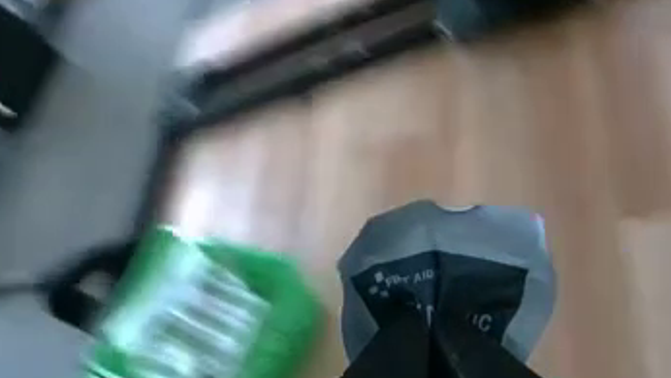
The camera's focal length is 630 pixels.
- Is the square white packet @ (x=448, y=278) or is pixel (x=249, y=154) the farther one from the camera?
[A] the square white packet @ (x=448, y=278)
[B] pixel (x=249, y=154)
- B
- Is pixel (x=72, y=119) nearer to the camera than pixel (x=456, y=318), or the other way round?
[A] pixel (x=72, y=119)
[B] pixel (x=456, y=318)
- B
- Distance of pixel (x=549, y=130) from the lens?
[A] 403 mm
[B] 185 mm
- A
- Please report the distance between the lens and pixel (x=524, y=187).
[A] 391 mm
[B] 114 mm
[C] 211 mm
[D] 61 mm
- A
- What depth would a depth sensor at the camera report for pixel (x=10, y=109)?
[A] 3305 mm
[B] 2108 mm
[C] 5181 mm
[D] 8123 mm
- A
- Tell me the distance from the camera to pixel (x=121, y=192).
[A] 2478 mm
[B] 1304 mm
- A
- Compute the norm of the vector from the square white packet @ (x=448, y=278) to pixel (x=456, y=318). Answer in millimeters.
- 8 mm
